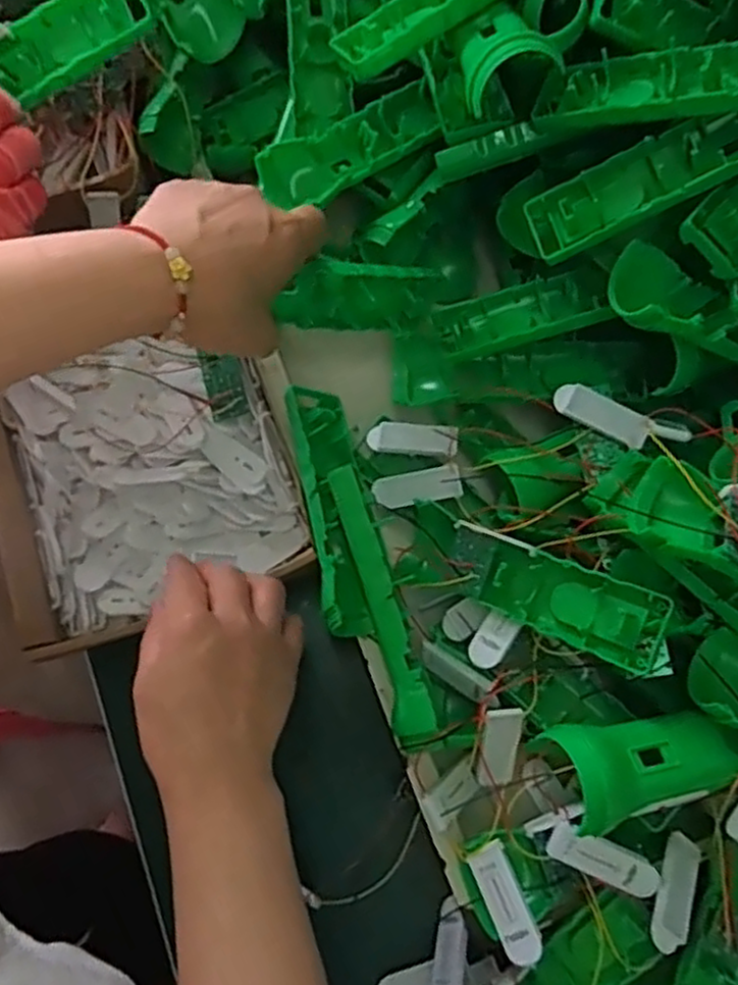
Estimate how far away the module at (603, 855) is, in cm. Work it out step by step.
Edge pixels: (551, 835), (659, 887)
Actual size ~ 6.4 cm
Size in the image = sqrt((659 - 551)**2 + (887 - 835)**2) = 120 px
Focal length ~ 750 px
Distance = focal length * actual size / size in the image = 750 * 6.4 / 120 = 40.0 cm
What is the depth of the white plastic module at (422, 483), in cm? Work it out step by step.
Edge pixels: (373, 494), (461, 477)
Actual size ~ 5.7 cm
Size in the image = sqrt((461 - 373)**2 + (494 - 477)**2) = 90 px
Distance = focal length * actual size / size in the image = 750 * 5.7 / 90 = 47.5 cm
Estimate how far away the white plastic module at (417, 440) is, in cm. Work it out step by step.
Edge pixels: (366, 436), (457, 444)
Actual size ~ 6.0 cm
Size in the image = sqrt((457 - 366)**2 + (444 - 436)**2) = 91 px
Distance = focal length * actual size / size in the image = 750 * 6.0 / 91 = 49.5 cm
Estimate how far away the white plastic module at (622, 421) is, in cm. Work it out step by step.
Edge pixels: (556, 389), (686, 442)
Actual size ~ 8.1 cm
Size in the image = sqrt((686 - 556)**2 + (442 - 389)**2) = 140 px
Distance = focal length * actual size / size in the image = 750 * 8.1 / 140 = 43.4 cm
